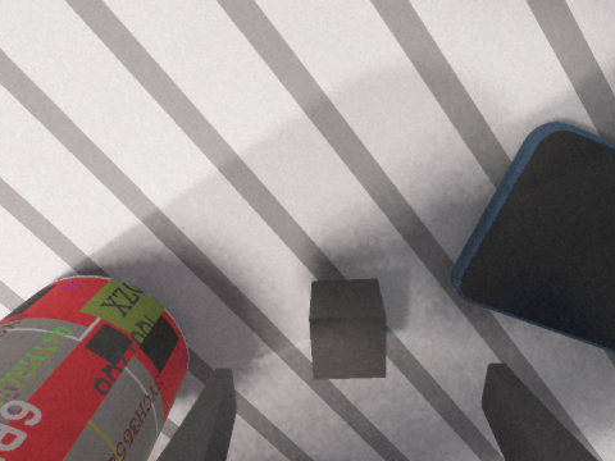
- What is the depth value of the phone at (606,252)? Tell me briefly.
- That's 0.151 metres.
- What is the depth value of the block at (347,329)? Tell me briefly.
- That's 0.146 metres.
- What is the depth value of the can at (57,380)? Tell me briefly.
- That's 0.121 metres.
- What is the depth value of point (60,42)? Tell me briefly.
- That's 0.141 metres.
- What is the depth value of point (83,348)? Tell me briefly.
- That's 0.134 metres.
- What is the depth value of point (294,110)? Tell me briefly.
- That's 0.146 metres.
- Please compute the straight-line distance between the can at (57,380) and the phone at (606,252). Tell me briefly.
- Around 0.192 metres.
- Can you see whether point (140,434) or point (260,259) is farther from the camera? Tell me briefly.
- Point (260,259).
